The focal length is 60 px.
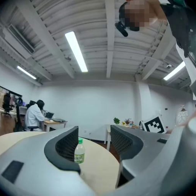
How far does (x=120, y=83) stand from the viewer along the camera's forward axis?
251.6 cm

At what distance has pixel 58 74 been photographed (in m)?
2.813

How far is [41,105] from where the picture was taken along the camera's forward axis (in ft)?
3.477

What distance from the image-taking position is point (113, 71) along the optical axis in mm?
2496

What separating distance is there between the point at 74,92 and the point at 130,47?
275.1 centimetres

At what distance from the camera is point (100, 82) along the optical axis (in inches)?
102.38

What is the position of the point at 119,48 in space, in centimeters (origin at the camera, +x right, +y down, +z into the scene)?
(66.7, -152.4, 138.9)

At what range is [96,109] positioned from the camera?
2310 mm

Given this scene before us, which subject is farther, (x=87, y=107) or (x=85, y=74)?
(x=85, y=74)

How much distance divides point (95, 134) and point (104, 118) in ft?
2.420

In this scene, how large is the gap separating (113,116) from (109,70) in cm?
179.1

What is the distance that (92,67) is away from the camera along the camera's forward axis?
2340 mm

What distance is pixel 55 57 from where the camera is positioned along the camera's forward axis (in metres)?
1.398

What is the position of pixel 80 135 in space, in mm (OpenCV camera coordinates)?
(-694, 1527, 2068)

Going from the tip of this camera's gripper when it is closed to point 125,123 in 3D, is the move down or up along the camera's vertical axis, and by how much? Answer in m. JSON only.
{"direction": "down", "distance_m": 0.785}

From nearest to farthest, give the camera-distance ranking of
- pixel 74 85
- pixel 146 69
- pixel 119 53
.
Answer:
pixel 119 53
pixel 146 69
pixel 74 85

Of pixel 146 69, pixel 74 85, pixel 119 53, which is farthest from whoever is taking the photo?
pixel 74 85

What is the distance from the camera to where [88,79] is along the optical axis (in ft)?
8.485

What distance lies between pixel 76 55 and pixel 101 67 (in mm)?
1346

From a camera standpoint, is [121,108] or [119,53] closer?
[119,53]

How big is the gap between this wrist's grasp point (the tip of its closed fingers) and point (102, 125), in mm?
2269

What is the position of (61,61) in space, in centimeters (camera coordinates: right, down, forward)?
(-129.3, -130.8, 160.9)

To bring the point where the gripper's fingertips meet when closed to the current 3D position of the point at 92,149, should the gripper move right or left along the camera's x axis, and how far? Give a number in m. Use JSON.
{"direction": "left", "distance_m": 0.055}

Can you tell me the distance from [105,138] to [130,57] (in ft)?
10.160

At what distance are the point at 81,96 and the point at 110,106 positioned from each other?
4.403 ft

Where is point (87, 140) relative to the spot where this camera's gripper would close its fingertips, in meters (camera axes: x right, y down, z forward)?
(-0.134, 0.502, 0.534)

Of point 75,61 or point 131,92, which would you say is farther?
point 131,92
